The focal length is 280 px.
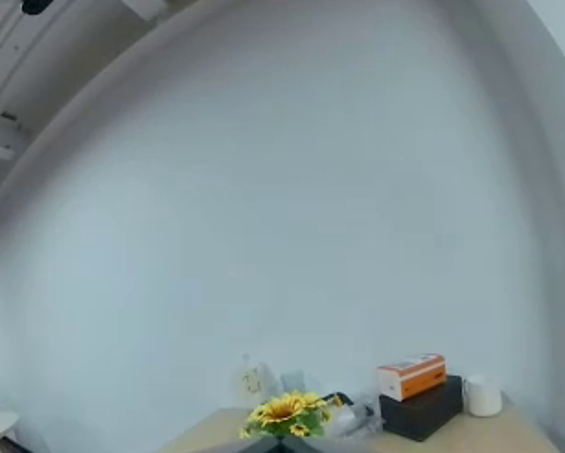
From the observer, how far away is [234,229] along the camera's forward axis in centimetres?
103.5

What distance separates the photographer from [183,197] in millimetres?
1146

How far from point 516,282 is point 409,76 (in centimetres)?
77.1

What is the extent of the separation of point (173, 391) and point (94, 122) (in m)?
1.56

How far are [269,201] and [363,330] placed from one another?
546mm

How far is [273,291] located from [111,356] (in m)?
0.94

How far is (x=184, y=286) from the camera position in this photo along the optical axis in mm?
1064

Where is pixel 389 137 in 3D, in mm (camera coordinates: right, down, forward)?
(347, -306, 912)

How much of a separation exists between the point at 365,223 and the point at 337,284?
213mm

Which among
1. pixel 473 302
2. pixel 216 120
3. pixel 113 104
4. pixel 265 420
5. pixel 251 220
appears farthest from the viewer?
pixel 113 104

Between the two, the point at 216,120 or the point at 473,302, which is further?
the point at 216,120

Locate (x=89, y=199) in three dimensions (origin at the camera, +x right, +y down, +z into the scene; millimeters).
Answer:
(-1047, -193, 1392)

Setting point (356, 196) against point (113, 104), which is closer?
point (356, 196)

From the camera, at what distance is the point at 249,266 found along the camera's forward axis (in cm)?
98.7

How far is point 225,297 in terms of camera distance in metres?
0.99

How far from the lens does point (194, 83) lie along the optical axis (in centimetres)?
124.9

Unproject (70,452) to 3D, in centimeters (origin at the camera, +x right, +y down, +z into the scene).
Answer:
(-149.4, 142.1, 121.1)

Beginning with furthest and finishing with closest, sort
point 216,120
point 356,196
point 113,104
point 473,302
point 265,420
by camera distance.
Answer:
point 113,104 > point 216,120 > point 356,196 > point 473,302 > point 265,420

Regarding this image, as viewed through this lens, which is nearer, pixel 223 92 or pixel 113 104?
pixel 223 92

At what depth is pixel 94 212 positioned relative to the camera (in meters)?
1.35

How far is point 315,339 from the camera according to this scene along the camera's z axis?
33.51 inches

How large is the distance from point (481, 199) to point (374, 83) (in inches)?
21.24

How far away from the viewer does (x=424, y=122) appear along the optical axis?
34.74 inches
